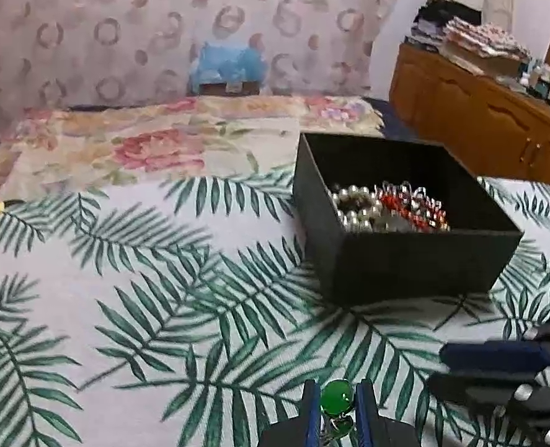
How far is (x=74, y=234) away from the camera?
0.268m

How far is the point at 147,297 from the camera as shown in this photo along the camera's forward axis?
0.222m

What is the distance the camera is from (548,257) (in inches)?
11.46

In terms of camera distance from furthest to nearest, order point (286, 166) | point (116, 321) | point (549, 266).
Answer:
1. point (286, 166)
2. point (549, 266)
3. point (116, 321)

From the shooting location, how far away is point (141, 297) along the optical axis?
222 mm

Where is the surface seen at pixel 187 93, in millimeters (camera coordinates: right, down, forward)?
(-485, -710, 1959)

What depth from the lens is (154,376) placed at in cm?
17.9

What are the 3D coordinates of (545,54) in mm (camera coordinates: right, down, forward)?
(1321, -972, 1488)

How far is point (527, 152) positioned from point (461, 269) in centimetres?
139.9

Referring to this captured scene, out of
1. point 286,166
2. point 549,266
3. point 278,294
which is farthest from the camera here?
point 286,166

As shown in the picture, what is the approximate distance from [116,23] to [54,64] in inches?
15.15

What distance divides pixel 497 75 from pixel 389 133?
0.765 metres

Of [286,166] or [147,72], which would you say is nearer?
[286,166]

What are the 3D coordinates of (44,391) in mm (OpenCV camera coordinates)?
(-129, 80, 164)

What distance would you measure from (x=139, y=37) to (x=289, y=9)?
78.7 centimetres

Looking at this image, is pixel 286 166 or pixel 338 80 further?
pixel 338 80

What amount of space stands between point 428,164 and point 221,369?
0.801ft

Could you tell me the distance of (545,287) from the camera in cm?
25.6

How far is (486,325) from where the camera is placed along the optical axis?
8.65 inches

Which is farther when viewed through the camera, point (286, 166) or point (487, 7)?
point (487, 7)

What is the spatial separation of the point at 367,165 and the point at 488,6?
2.091 meters

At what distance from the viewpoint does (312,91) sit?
2.111m

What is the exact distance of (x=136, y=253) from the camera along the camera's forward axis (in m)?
0.253
